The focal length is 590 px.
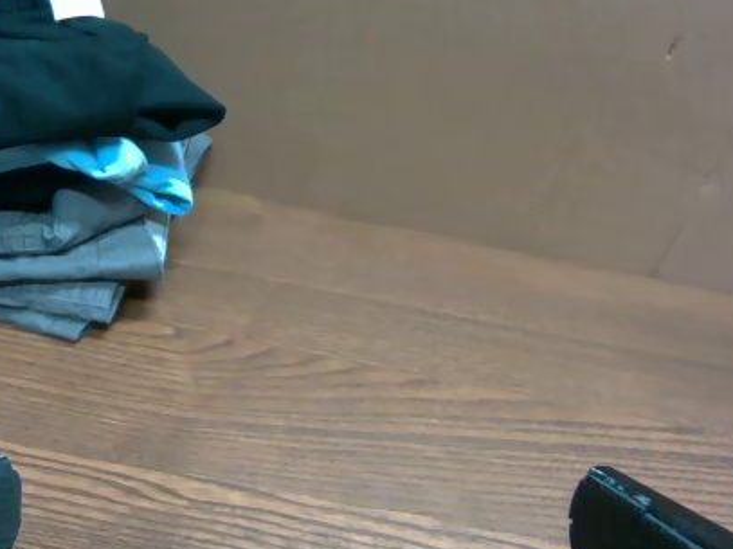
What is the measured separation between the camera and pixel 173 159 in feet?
1.38

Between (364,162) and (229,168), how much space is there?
138 millimetres

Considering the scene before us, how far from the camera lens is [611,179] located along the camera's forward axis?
0.61 meters

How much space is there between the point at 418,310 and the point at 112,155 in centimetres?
26.4

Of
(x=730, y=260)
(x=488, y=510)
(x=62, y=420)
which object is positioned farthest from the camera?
(x=730, y=260)

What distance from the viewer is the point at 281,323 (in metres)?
0.42

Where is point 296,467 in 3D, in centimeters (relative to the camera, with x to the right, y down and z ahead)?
(-3.9, 10.4, 31.2)

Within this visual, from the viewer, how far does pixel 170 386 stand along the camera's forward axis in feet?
1.12

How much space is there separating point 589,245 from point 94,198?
499 mm

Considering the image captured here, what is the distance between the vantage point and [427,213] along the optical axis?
2.043ft

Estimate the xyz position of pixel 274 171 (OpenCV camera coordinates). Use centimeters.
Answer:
(-9.5, -10.5, 59.4)

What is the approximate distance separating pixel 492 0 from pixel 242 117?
9.77 inches

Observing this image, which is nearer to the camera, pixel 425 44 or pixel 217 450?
pixel 217 450

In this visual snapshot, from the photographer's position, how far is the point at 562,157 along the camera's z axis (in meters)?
0.60

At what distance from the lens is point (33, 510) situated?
24.8cm

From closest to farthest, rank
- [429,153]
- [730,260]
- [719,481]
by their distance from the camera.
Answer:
[719,481], [429,153], [730,260]

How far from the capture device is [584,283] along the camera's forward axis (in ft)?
2.01

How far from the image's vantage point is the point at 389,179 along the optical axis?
0.60m

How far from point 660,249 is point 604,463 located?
13.72 inches

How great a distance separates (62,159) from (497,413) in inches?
12.57

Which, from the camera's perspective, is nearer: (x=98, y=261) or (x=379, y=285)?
(x=98, y=261)

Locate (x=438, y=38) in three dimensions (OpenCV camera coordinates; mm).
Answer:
(63, -211, 535)

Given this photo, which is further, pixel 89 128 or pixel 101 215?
pixel 101 215
